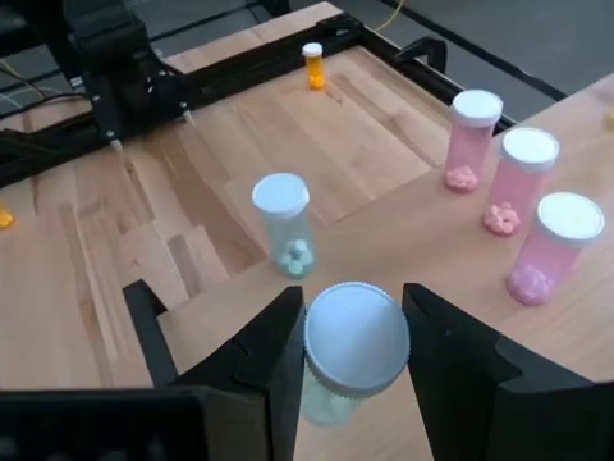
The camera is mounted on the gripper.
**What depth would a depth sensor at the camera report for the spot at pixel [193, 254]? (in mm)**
The camera's distance to the spot at pixel [193, 254] comes out to 451 mm.

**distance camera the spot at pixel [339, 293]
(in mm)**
The spot at pixel [339, 293] appears at a camera distance of 98 mm.

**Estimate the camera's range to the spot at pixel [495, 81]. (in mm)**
The z-distance from the camera to the spot at pixel [495, 81] is 2002 mm.

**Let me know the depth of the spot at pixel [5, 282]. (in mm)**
From the lens, the spot at pixel [5, 282] is about 459 mm away.

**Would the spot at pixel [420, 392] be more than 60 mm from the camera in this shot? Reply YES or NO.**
YES

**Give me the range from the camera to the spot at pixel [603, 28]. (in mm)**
The distance from the camera to the spot at pixel [603, 28] is 2186 mm.

